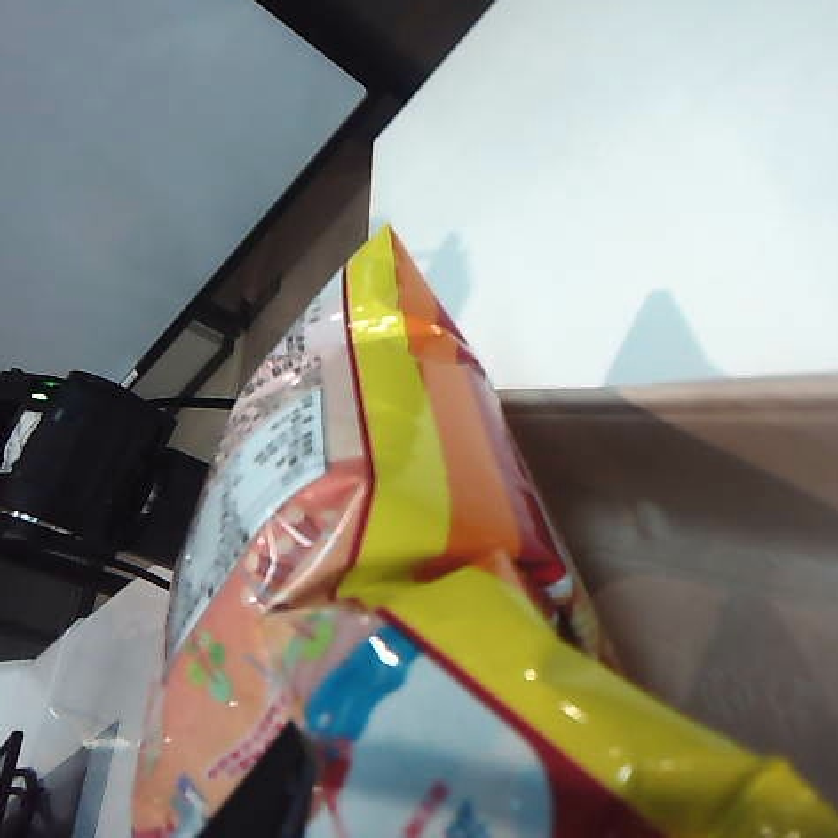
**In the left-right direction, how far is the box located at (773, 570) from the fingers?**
Right: 8.3 cm

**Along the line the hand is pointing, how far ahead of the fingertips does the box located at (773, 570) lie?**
8.8 cm

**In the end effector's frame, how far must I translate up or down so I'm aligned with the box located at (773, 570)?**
Down: 5.5 cm

